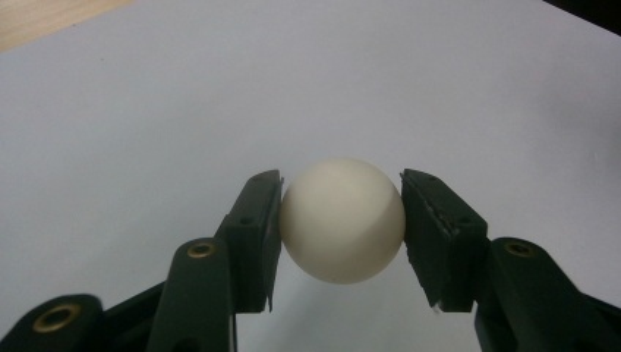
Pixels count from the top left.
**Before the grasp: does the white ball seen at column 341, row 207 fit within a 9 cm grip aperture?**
Yes.

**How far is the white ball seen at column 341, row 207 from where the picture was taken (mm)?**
80 mm.

